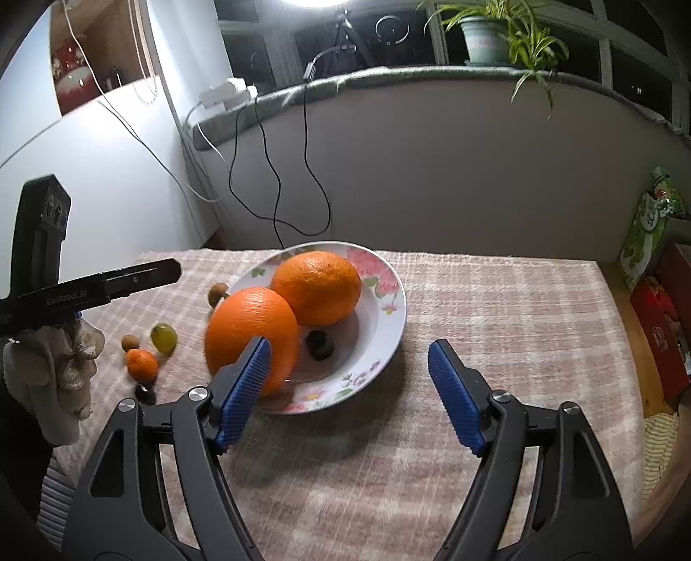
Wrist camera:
Q1. Depth reading at the small mandarin at column 141, row 365? Report lengths in m. Leave out the unit.
A1. 0.206

Q2. Estimate the real-world distance between the dark small fruit at column 320, row 344 and the green grape at column 164, row 338. Report lengths in m. Leave out the unit.
A2. 0.189

Q3. What's the camera's distance to the spot at column 201, row 152? Report lengths in m. Leave out the unit.
A3. 0.579

Q4. Which is closer: the dark small fruit at column 320, row 344, the spot at column 225, row 105?
A4. dark small fruit at column 320, row 344

Q5. distance from camera to the table at column 497, row 302? Report lengths in m. Leave out the unit.
A5. 0.216

Q6. i need the depth for the floral plate at column 395, row 298
Report lengths in m. Leave out the unit.
A6. 0.208

Q7. Can you estimate how far the spot at column 238, row 310 is from the floral plate at column 395, row 298? Report lengths in m. Leave out the unit.
A7. 0.119

